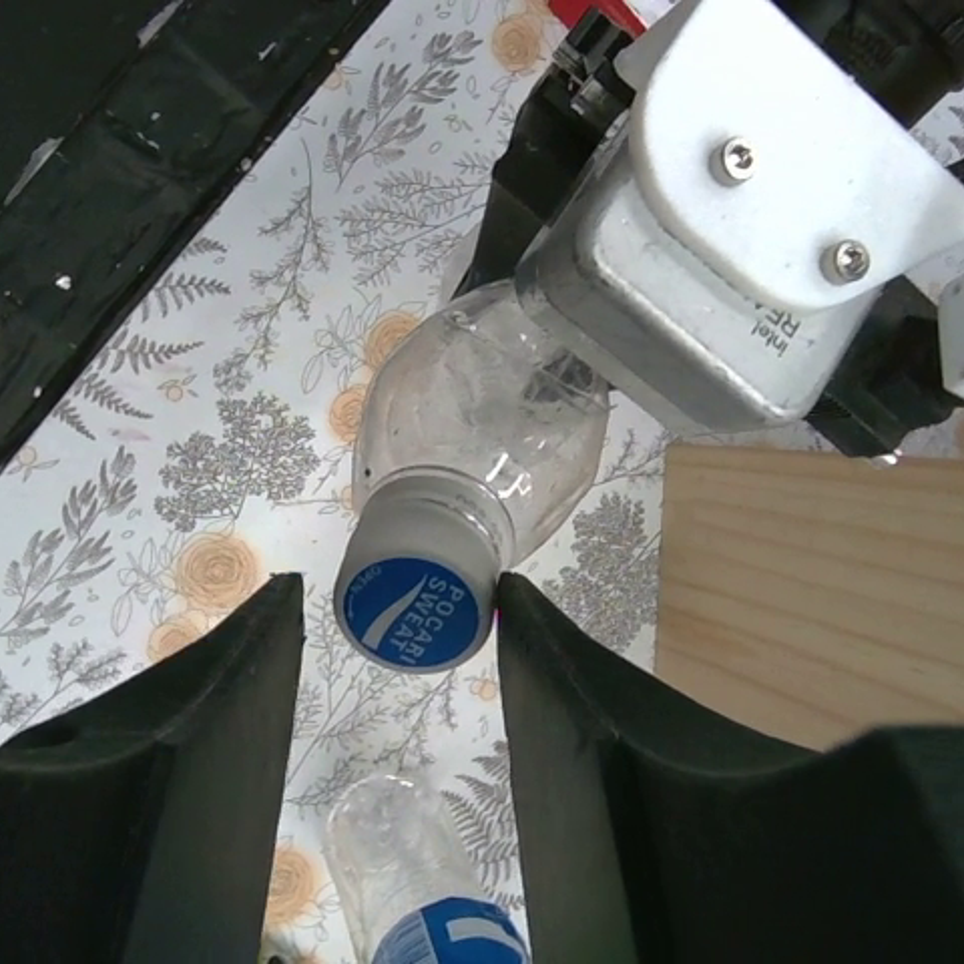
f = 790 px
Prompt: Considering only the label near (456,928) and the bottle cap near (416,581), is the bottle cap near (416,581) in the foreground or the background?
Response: the foreground

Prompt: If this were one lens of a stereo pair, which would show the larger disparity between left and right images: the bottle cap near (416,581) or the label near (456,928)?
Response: the bottle cap

